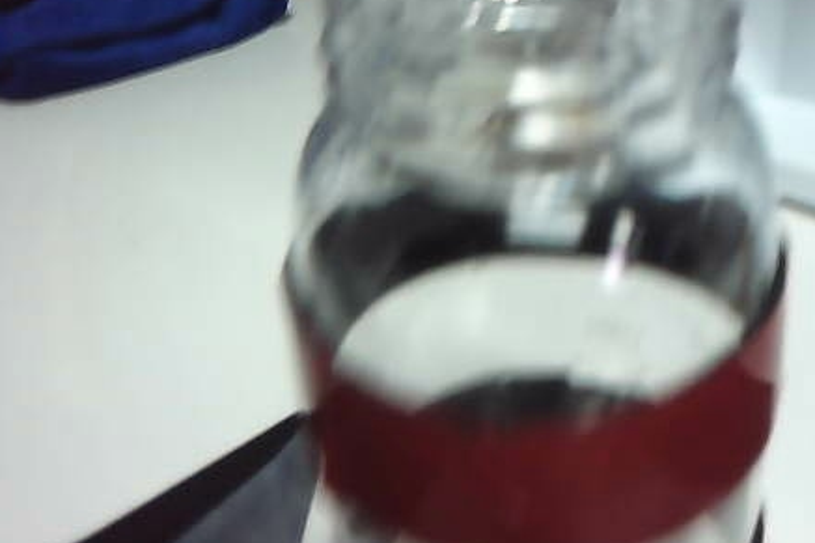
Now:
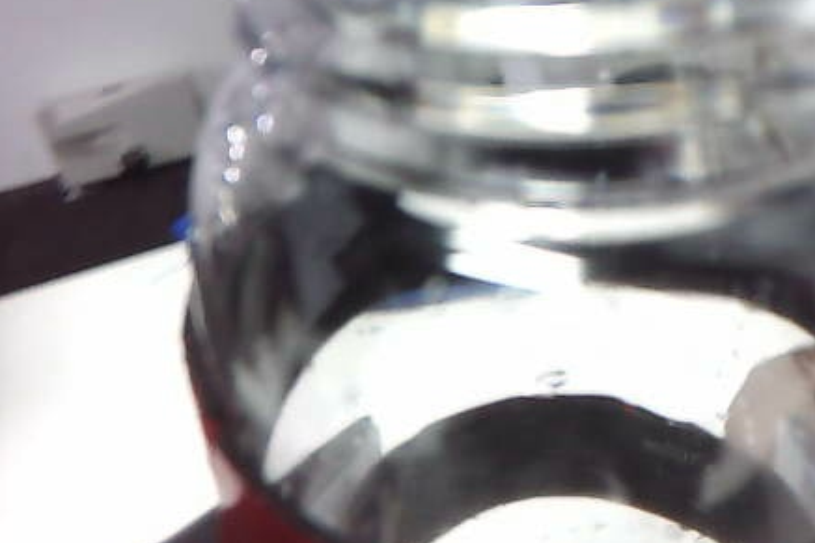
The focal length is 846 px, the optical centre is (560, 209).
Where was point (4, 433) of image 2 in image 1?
out of view
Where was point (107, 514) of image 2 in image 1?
out of view
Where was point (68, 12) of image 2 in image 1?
out of view
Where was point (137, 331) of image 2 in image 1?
out of view
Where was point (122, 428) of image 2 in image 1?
out of view
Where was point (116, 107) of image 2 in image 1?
out of view
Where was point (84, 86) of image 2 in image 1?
out of view
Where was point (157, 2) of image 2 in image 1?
out of view
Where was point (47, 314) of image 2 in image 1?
out of view
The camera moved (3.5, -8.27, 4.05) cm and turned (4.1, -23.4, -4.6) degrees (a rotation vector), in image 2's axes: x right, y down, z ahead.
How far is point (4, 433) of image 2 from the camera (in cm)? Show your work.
Same point in image 1: out of view, so can't triangulate
Depth: about 37.8 cm
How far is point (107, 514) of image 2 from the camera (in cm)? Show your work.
Same point in image 1: out of view, so can't triangulate
Depth: about 31.5 cm
